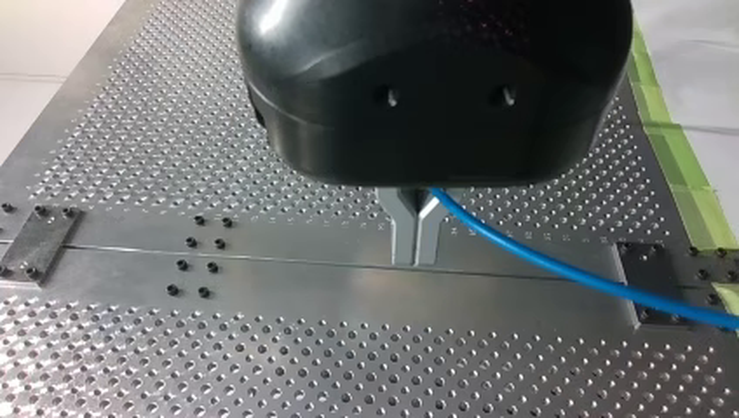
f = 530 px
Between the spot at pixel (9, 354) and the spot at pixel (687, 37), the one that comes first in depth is the spot at pixel (9, 354).
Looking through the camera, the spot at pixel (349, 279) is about 53.0 cm away.
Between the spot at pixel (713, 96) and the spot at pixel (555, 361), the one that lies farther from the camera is the spot at pixel (713, 96).
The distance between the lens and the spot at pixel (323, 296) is 51.6 cm.
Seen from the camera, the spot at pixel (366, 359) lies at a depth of 47.4 cm.
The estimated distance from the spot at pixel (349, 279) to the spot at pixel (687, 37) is 72.1 cm.
